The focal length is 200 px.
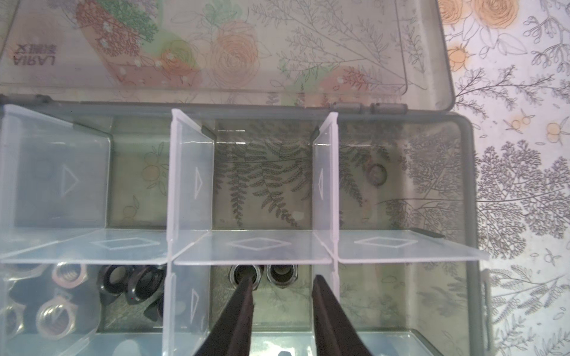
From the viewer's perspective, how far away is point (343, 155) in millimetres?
150

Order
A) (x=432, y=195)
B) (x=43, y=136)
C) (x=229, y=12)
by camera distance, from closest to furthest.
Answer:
(x=43, y=136)
(x=432, y=195)
(x=229, y=12)

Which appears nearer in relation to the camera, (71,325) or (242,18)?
(71,325)

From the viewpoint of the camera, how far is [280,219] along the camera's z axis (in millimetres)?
147

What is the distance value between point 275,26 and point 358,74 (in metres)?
0.073

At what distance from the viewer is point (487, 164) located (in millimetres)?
157

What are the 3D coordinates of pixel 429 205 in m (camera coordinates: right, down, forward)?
(0.096, 0.017, 0.135)

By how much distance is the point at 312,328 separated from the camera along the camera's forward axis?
141 millimetres

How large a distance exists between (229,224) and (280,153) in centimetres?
6.0

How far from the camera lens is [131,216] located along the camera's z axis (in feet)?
0.465

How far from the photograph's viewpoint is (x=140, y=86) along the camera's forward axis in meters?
0.148

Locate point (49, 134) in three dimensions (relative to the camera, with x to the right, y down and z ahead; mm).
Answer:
(-121, -21, 102)

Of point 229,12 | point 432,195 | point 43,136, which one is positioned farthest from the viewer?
point 229,12

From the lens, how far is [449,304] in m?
0.118

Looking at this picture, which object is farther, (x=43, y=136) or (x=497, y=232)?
(x=497, y=232)

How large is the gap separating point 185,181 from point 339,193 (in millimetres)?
103

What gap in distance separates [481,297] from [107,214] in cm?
22.7

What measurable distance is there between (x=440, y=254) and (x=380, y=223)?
0.052 meters

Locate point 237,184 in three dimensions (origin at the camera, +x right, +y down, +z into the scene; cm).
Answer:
(-3.4, 0.4, 14.6)

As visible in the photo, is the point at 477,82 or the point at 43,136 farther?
the point at 477,82

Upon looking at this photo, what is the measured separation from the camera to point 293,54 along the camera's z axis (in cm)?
15.4

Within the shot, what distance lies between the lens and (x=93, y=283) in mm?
131

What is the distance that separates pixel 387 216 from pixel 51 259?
0.610ft
